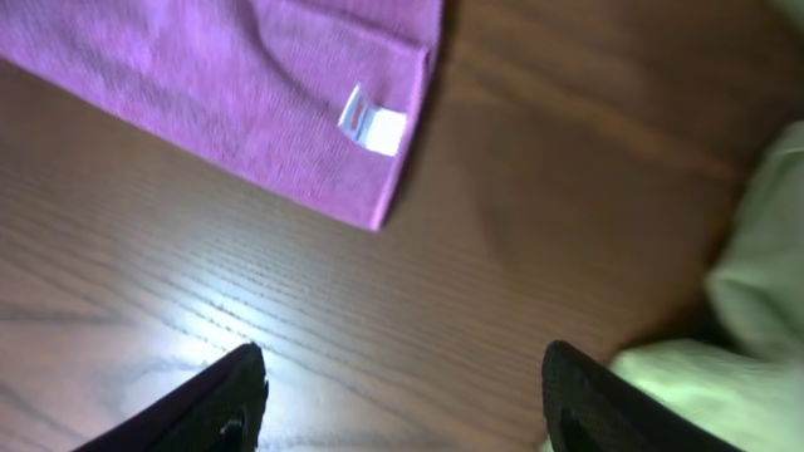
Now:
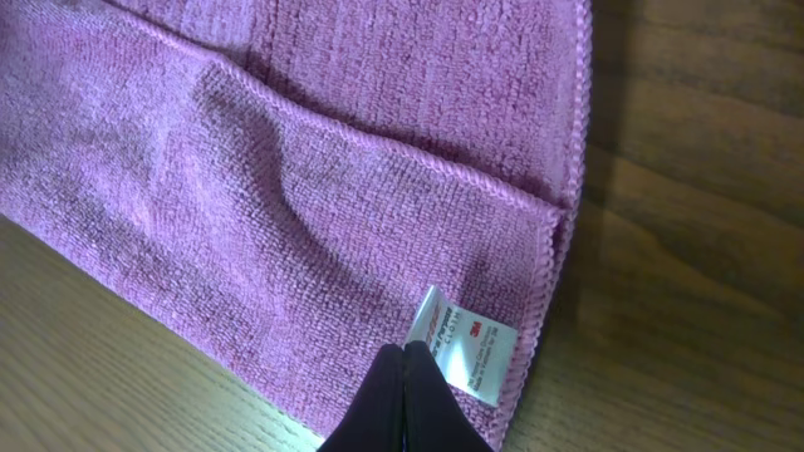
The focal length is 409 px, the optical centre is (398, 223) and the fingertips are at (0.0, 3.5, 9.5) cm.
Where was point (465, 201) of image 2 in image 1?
[375, 51]
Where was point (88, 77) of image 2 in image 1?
out of view
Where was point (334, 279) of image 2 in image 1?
[299, 93]
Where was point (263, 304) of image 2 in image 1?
[248, 113]
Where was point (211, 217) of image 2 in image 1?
[207, 56]
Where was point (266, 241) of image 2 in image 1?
[256, 66]
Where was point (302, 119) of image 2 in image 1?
[272, 0]
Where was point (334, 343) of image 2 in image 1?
[302, 126]
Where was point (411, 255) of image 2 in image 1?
[345, 81]
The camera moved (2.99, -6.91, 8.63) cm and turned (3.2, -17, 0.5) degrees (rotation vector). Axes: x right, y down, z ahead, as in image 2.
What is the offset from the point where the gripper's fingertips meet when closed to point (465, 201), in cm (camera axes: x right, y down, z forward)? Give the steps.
Same point in image 1: (375, 51)
Lens distortion: small
Corrected for the turn = (375, 51) rotated by (-3.2, 17, -0.5) degrees = (496, 73)
Shift in y = 73 − 201 = -128 px
Pixels from centre = 73 − 223 = -150 px
Depth = (focal length × move down − pixels from centre × move ahead) ÷ shift = (409 × (-6.91) − (-150) × 8.63) ÷ (-128) = (-2826.19 − (-1294.5)) ÷ (-128) = -1531.69 ÷ (-128) = 12.0 cm
Right of the camera = (x − centre x) × depth ÷ focal length = (465 − 398) × 12.0 ÷ 409 = 2.0 cm
Down from the camera = (y − centre y) × depth ÷ focal length = (201 − 223) × 12.0 ÷ 409 = -0.6 cm
From the fingertips = (right, down, depth) − fingertips = (2.0, -0.6, 12.0) − (0.0, 3.5, 9.5) = (2.0, -4.1, 2.5) cm
Between the fingers? no
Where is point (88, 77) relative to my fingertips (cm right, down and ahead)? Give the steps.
Same point in image 1: out of view, so can't triangulate
Depth ≈ 16.8 cm
Right of the camera ≈ -12.9 cm
Down from the camera ≈ -6.1 cm
From the fingertips = (right, down, depth) − fingertips = (-12.9, -6.1, 16.8) − (0.0, 3.5, 9.5) = (-12.9, -9.6, 7.3) cm
Between the fingers? no
